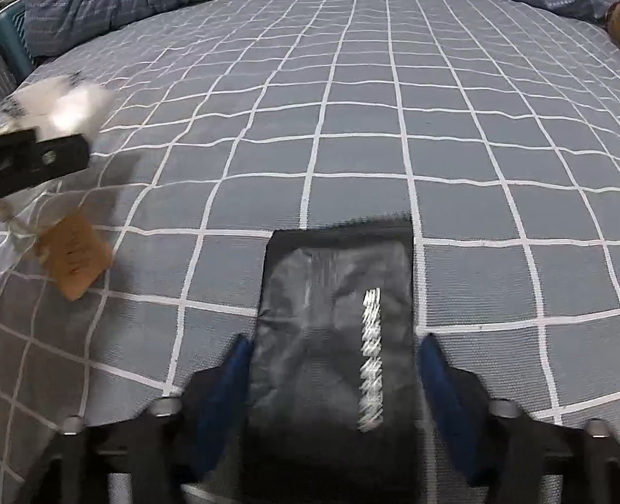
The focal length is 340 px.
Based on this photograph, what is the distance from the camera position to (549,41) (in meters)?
0.314

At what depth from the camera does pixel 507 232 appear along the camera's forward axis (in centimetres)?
13.5

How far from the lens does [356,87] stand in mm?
228

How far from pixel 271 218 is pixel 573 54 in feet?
1.496

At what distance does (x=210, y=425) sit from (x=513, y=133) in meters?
0.220

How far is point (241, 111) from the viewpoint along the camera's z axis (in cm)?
22.4

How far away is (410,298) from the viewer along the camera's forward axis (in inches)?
4.83

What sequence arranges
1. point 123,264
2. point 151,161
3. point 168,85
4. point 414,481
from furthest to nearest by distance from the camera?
point 168,85 > point 151,161 > point 123,264 > point 414,481

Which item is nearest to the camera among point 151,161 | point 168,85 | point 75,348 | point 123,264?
point 75,348

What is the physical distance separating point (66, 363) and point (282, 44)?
34.4 centimetres

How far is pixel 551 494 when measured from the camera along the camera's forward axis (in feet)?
0.235

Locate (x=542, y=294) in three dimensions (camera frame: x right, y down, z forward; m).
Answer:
(0.095, 0.017, 0.115)

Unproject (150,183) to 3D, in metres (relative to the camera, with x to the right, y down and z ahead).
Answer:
(-0.097, -0.041, 0.187)

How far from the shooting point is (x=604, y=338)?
0.321 ft

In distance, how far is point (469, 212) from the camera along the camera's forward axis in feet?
0.472

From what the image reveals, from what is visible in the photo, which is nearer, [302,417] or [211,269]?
[302,417]

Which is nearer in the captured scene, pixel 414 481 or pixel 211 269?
pixel 414 481

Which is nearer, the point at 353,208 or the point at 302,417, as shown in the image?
the point at 302,417

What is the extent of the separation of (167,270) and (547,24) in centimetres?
64.5

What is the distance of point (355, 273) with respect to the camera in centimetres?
12.9

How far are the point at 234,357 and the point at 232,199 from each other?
9.1 cm

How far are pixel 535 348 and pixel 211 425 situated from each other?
0.113 m

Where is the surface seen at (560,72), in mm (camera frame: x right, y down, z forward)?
(256, -191, 245)
